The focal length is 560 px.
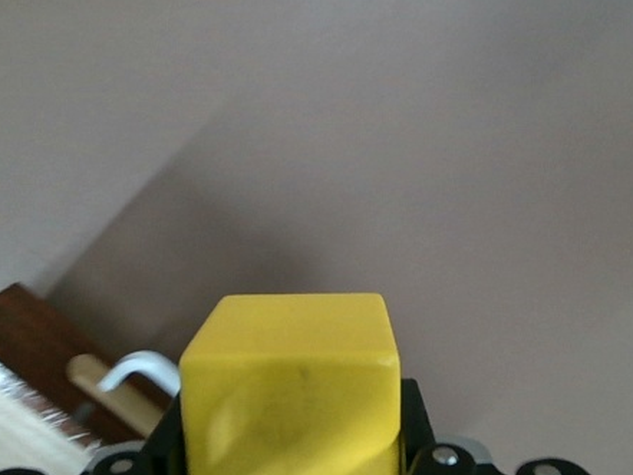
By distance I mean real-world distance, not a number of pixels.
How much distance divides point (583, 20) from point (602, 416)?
1.155 ft

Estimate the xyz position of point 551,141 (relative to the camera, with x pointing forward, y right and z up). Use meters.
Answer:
(0.441, 0.191, 0.078)

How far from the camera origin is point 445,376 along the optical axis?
494 mm

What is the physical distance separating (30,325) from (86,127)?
0.551ft

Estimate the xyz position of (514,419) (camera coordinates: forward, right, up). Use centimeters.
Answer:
(50.8, 18.1, -16.6)

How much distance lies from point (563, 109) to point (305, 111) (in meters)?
0.208

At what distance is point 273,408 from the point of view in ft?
0.404

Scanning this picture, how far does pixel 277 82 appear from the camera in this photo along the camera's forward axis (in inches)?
16.65

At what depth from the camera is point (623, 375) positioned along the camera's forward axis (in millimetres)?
499

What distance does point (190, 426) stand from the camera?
126 mm

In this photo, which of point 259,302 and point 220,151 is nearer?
point 259,302

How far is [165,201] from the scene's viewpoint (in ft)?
1.458

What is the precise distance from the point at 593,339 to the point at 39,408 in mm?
435

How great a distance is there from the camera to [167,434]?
0.132 m

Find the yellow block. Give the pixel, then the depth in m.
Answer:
(287, 412), 0.123 m

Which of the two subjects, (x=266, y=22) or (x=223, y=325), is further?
(x=266, y=22)

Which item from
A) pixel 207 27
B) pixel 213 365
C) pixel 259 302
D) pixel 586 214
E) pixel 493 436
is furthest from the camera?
pixel 493 436

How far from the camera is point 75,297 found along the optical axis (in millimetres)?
463
